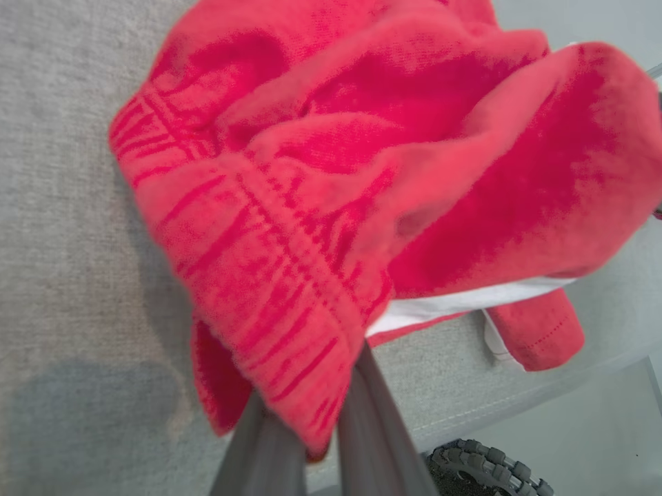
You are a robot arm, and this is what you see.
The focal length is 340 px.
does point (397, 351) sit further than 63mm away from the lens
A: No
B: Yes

B

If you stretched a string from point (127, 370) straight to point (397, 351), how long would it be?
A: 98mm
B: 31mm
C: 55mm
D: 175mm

A

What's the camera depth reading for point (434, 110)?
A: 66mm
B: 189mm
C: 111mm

C

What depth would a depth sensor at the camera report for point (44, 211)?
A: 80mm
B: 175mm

A

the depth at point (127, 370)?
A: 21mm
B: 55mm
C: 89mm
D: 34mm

C

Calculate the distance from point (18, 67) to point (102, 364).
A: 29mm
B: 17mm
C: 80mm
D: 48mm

C

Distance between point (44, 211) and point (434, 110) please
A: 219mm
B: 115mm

B

